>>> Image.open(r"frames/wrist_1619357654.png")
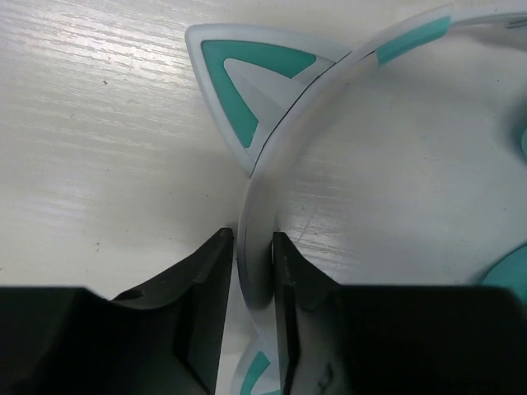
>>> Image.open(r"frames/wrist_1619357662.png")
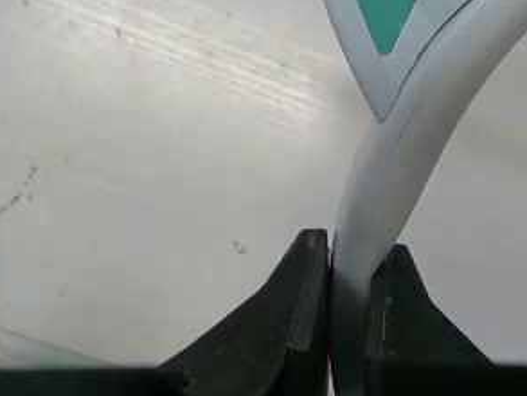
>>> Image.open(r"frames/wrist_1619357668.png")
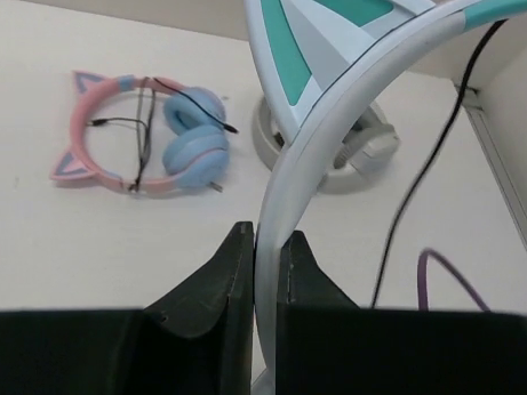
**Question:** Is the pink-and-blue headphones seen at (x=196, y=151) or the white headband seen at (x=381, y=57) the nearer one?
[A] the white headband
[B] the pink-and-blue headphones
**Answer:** A

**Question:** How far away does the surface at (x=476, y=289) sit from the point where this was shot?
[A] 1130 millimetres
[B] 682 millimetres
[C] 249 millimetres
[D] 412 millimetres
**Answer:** B

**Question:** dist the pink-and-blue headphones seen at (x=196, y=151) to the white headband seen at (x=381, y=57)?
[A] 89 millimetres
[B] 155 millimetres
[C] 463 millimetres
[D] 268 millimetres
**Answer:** C

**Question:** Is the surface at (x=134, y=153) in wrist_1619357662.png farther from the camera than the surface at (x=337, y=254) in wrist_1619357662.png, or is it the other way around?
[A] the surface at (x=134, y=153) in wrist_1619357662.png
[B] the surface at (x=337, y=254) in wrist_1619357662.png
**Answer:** A

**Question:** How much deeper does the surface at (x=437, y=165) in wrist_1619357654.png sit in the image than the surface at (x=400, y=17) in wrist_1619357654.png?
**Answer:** 23 millimetres

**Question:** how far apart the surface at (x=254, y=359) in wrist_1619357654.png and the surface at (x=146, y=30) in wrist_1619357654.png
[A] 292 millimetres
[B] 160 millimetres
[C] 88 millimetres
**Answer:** B

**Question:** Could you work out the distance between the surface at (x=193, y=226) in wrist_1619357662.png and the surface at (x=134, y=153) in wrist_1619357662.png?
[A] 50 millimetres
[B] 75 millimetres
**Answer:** A

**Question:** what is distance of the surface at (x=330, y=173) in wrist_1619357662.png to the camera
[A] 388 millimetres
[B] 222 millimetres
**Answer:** A

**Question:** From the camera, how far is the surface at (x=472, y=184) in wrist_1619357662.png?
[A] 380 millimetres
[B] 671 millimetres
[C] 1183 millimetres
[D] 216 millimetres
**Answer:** A

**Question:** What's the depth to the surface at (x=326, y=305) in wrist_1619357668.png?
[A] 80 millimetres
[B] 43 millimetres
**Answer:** A

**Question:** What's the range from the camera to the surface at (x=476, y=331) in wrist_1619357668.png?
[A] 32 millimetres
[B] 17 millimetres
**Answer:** A

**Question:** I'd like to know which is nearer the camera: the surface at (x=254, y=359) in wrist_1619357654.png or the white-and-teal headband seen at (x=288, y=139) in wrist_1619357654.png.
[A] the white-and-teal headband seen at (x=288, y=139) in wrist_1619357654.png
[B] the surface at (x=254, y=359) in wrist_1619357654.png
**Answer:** A

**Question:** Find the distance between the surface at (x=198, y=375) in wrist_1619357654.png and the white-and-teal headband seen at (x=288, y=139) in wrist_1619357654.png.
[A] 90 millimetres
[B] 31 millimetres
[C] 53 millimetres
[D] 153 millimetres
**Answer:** A

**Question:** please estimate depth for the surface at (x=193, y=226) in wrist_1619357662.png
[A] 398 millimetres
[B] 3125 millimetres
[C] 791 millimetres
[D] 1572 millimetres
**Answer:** A

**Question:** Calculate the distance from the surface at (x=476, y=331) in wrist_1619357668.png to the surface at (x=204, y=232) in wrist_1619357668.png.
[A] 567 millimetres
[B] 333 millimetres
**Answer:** A

